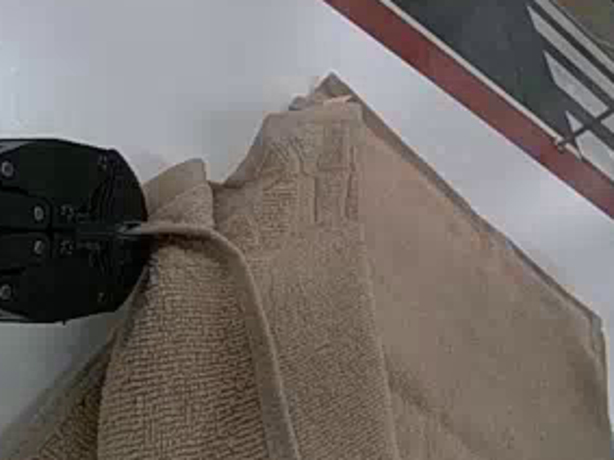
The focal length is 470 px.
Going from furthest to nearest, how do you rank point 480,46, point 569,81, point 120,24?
1. point 569,81
2. point 480,46
3. point 120,24

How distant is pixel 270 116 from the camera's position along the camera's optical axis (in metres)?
0.316

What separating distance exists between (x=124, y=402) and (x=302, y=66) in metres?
0.290

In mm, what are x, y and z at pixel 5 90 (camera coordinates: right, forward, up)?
(-143, 221, 67)

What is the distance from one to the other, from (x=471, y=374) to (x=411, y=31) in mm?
2766

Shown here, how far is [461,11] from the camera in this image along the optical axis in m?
3.441

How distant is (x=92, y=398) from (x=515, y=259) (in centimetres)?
34.4

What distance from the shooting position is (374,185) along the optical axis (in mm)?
335

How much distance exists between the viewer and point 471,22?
345.5 cm

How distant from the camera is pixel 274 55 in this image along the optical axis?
1.174ft

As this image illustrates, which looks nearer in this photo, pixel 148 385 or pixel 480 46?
pixel 148 385

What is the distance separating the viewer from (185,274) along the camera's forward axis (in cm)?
18.1

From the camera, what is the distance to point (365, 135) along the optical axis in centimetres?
35.7

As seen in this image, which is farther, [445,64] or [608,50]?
[608,50]

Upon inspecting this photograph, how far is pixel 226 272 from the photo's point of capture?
0.620 feet

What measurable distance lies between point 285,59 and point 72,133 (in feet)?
0.610

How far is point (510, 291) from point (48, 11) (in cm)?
36.5

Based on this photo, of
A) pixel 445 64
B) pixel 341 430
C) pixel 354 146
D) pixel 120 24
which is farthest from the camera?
pixel 445 64

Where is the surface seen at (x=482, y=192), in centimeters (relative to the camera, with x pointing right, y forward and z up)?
(16.3, 43.5, 3.5)

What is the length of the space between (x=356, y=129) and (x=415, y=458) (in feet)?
0.715

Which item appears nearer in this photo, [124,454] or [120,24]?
[124,454]

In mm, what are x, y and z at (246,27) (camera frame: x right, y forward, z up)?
(-46, 355, 154)

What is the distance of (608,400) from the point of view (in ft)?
1.243
